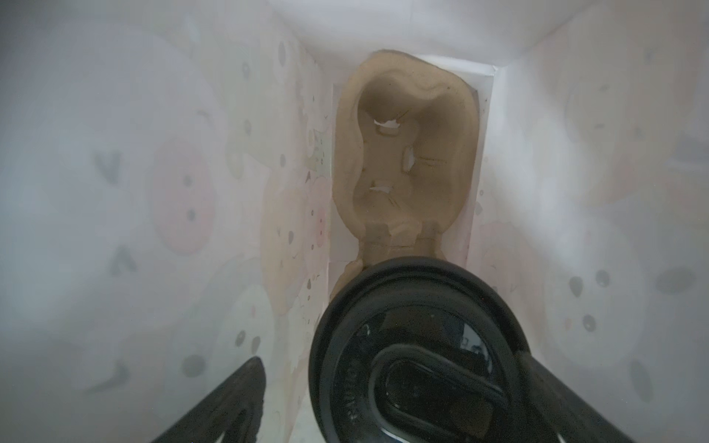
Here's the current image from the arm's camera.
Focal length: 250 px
From where the camera sits, does point column 254, row 425 lie nearer than point column 560, row 400? Format: JSON
Answer:
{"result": false}
How much more depth does point column 322, row 401 have than point column 562, row 394 in centimeters? Roughly is fine. Format: JSON
Answer:
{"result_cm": 2}
Say how far point column 560, row 400 is from point column 540, row 359. (in centimeters) Roughly is fine. Format: JSON
Answer:
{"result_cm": 8}
How far do you reckon point column 322, row 401 is from point column 218, row 418 in centimeters? Roughly is fine. Format: JSON
Answer:
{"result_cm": 3}
